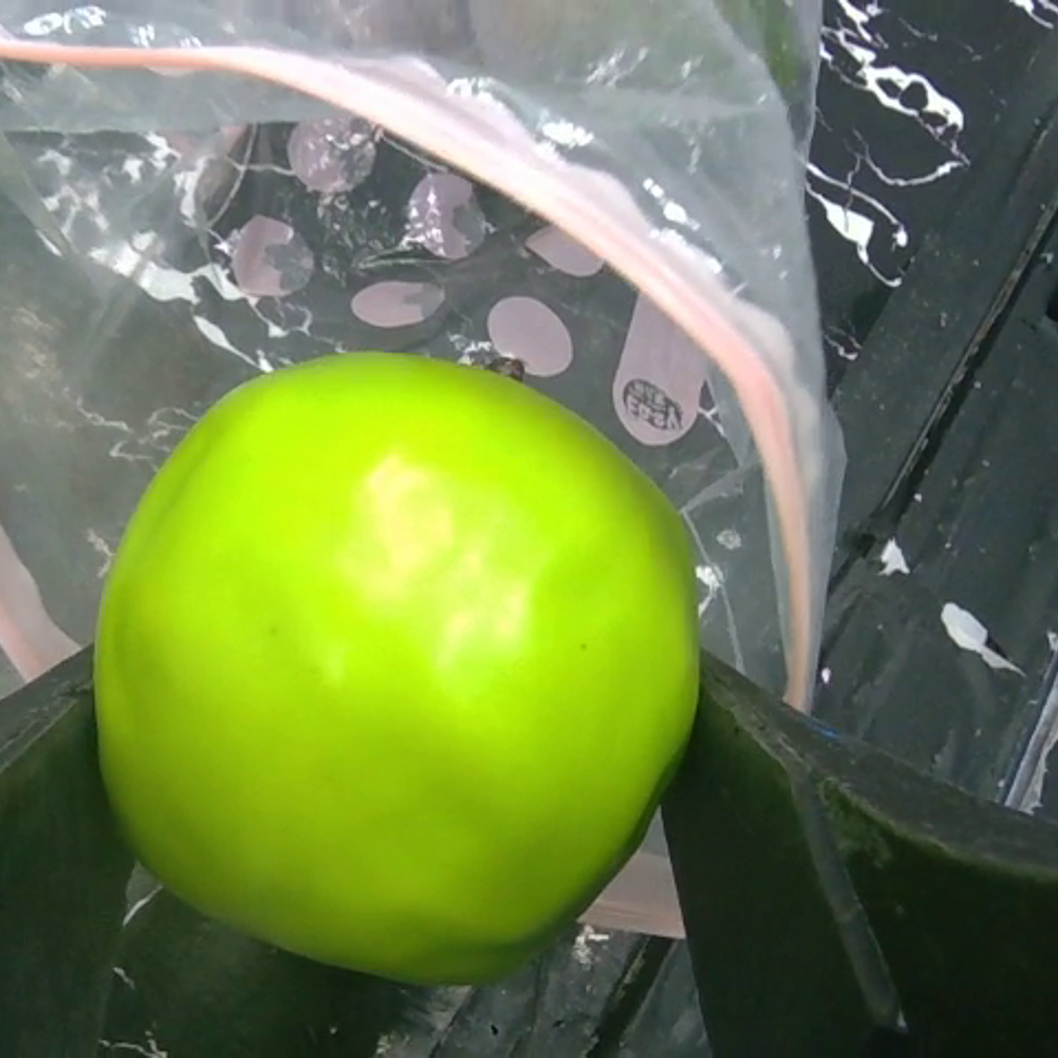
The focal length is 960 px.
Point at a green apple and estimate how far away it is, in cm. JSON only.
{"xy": [400, 649], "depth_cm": 9.2}
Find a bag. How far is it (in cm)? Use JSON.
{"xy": [173, 192], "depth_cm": 27.4}
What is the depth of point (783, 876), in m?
0.09
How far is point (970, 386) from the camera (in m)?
0.32
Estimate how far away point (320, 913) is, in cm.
9.9
